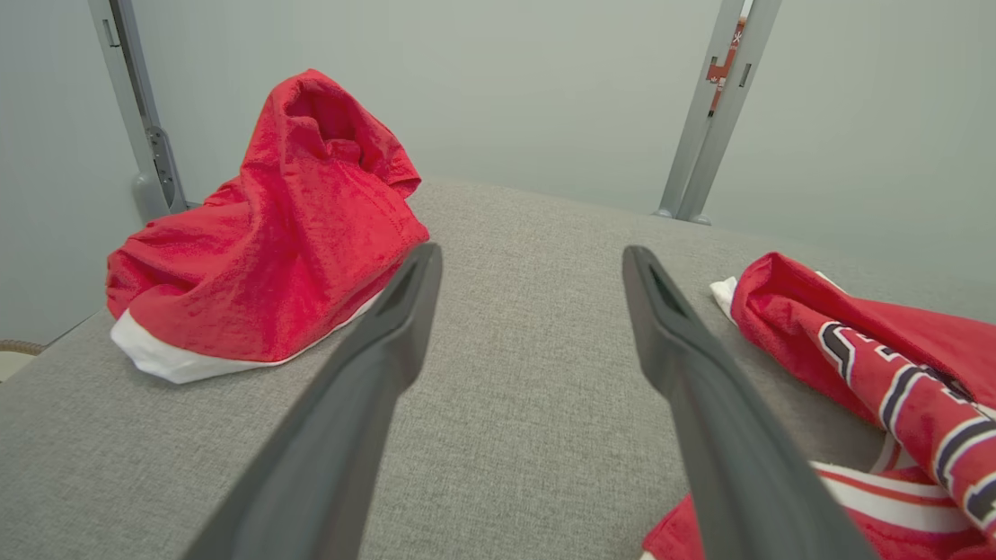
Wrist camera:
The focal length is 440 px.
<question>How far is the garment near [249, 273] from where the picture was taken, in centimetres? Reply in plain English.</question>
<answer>From the lens, the garment near [249, 273] is about 22.6 cm away.</answer>
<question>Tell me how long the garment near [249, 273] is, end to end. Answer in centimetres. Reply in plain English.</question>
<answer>At its longest, the garment near [249, 273] measures roughly 20.1 cm.</answer>
